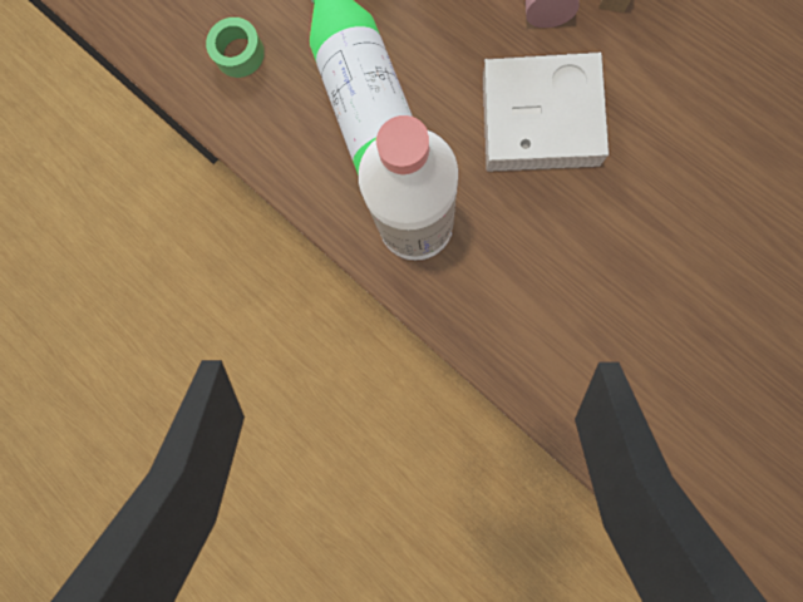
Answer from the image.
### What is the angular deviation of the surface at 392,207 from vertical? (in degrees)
31

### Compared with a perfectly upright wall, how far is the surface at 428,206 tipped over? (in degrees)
31

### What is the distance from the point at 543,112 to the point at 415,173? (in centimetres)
19.0

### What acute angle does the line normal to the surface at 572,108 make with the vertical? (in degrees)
0

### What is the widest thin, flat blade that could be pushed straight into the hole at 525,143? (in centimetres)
0.9

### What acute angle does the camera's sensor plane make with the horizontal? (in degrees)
8

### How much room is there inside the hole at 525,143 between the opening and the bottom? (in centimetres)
1.0

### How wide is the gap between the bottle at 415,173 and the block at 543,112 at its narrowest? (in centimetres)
4.6

